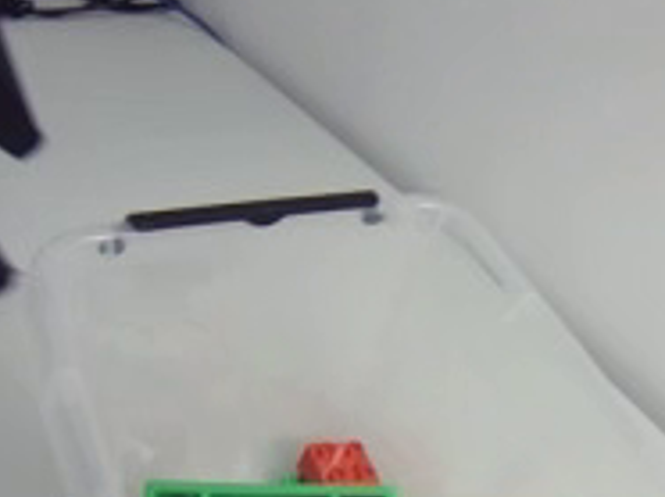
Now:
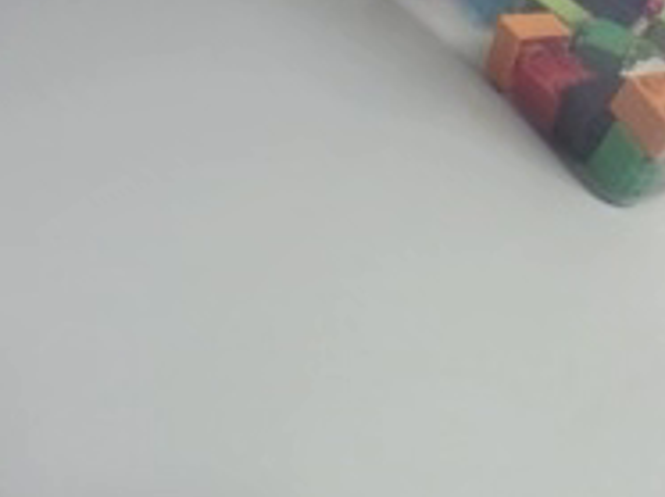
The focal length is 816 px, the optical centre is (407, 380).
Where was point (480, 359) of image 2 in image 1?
out of view
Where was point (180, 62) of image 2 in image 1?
out of view
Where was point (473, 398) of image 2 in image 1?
out of view
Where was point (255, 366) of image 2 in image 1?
out of view
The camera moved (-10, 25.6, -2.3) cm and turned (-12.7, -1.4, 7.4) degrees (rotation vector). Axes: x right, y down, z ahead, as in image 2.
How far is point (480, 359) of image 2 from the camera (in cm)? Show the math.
In image 1: out of view, so can't triangulate
Depth ~ 28.6 cm
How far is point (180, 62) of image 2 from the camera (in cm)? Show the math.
In image 1: out of view, so can't triangulate
Depth ~ 34.9 cm
